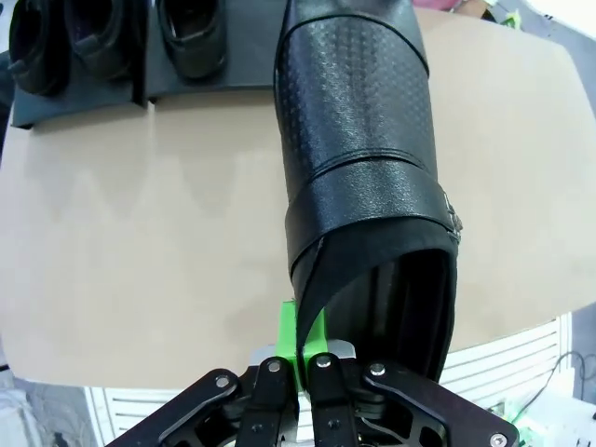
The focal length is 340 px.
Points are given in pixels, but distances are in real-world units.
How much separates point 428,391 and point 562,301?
0.574m

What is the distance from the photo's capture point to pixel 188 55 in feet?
1.023

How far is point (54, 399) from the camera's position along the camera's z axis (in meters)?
1.122

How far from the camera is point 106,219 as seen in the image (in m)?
0.408

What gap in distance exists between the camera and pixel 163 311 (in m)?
0.401

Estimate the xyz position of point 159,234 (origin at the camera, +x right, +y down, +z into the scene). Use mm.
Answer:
(-178, 7, 414)

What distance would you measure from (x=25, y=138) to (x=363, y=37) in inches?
21.73

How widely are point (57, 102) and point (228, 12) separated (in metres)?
0.261

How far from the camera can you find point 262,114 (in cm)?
45.0

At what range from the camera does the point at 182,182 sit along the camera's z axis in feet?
1.397

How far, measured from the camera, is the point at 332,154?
0.113 metres

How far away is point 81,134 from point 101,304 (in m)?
0.249

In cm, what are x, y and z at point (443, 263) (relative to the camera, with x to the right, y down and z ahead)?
(5.1, 1.2, 11.0)

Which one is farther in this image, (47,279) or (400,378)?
(47,279)

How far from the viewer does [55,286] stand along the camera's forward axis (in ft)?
1.269

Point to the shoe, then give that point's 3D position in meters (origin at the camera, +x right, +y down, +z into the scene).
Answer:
(363,178), at (0.021, -0.016, 0.106)

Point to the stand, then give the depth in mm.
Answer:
(141,88), 381 mm

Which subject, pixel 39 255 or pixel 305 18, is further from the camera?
pixel 39 255
